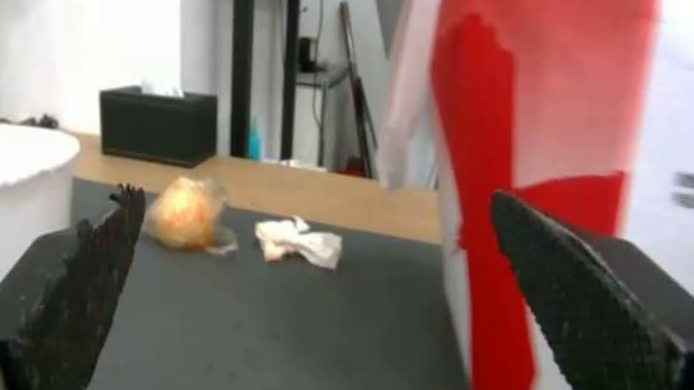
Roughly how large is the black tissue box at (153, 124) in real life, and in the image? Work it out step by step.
Physical size ≈ 22.7 cm
Edge pixels: (101, 118), (217, 132)
Size in pixels = √((217 - 101)² + (132 - 118)²) = 117 px
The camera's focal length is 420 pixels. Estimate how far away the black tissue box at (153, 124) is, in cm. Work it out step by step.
Depth = focal length · physical size / size in pixels = 420 · 22.7 / 117 = 81.5 cm
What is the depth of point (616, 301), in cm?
7.9
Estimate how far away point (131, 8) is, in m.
0.906
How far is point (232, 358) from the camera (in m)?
0.357
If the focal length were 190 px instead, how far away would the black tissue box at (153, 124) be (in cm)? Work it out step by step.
Depth = focal length · physical size / size in pixels = 190 · 22.7 / 117 = 36.9 cm
